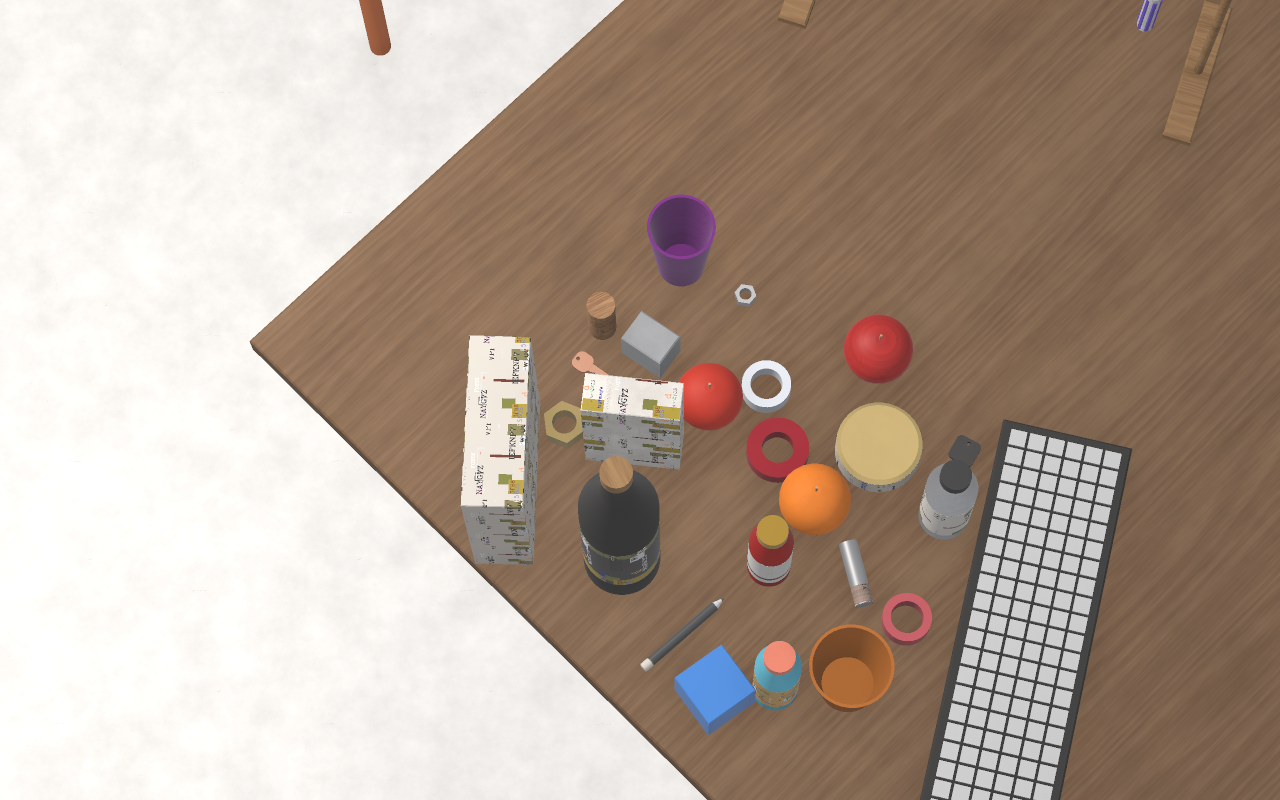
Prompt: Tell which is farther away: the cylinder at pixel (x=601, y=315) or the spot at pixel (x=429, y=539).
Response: The spot at pixel (x=429, y=539).

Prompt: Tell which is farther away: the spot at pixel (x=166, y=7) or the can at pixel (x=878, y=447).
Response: The spot at pixel (x=166, y=7).

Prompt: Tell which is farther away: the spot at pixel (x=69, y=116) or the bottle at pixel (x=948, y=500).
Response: The spot at pixel (x=69, y=116).

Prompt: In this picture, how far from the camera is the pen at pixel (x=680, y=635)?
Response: About 2.96 m.

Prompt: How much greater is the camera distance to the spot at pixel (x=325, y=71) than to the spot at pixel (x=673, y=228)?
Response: About 0.93 m.

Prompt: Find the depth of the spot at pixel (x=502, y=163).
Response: About 3.13 m.

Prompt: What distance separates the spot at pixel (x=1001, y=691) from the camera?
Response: About 2.94 m.

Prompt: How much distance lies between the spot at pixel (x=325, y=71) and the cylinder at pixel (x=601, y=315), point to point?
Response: About 1.11 m.

